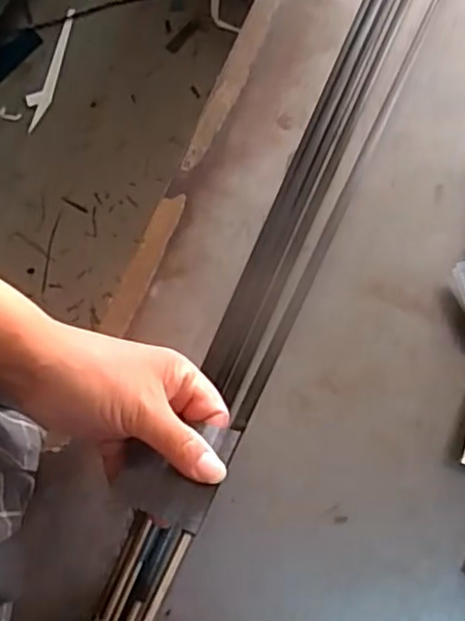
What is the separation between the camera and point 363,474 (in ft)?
1.414

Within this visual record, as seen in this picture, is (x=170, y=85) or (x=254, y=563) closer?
(x=254, y=563)

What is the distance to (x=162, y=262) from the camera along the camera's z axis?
47.3 centimetres

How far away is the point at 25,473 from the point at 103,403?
0.284ft

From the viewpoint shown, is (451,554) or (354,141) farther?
(354,141)

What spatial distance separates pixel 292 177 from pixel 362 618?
305mm

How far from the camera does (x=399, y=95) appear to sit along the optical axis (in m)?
0.515

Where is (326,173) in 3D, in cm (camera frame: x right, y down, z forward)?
(6.9, -10.0, 49.5)

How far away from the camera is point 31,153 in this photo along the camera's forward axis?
145.6 centimetres

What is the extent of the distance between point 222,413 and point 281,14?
13.16 inches

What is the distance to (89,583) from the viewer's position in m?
0.399

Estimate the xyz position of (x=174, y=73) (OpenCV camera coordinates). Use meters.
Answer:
(-0.130, -0.527, 1.517)

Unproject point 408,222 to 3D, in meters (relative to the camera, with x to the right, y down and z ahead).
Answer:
(0.128, -0.063, 0.487)

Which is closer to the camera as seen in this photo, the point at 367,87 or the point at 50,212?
the point at 367,87

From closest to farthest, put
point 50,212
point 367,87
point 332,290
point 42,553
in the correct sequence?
point 42,553 → point 332,290 → point 367,87 → point 50,212

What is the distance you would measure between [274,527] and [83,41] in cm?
142.0

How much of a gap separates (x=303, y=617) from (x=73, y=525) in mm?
155

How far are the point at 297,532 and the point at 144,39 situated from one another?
1.396 m

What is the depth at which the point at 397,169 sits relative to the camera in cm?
49.9

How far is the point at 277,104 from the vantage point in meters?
0.509

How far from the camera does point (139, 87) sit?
4.954 ft

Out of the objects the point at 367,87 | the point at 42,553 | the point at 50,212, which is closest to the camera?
the point at 42,553

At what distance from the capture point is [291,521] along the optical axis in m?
0.422
